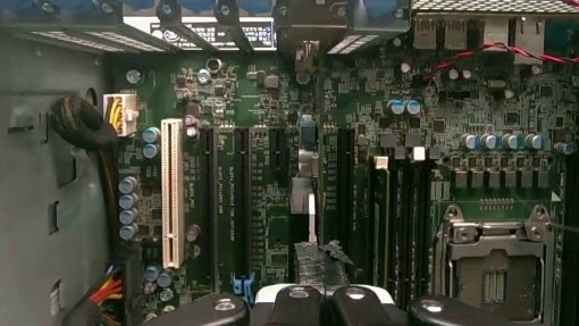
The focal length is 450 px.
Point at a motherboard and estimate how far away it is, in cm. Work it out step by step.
Pixel: (410, 156)
Edge pixels: (119, 161), (565, 177)
Apparent size = √((565 − 119)² + (177 − 161)²) = 446 px
Actual size ≈ 27.4 cm
Distance = focal length × actual size / apparent size = 450 × 27.4 / 446 = 27.6 cm
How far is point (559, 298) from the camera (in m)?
0.28
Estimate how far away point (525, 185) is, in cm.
27.3
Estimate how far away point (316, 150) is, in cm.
20.5
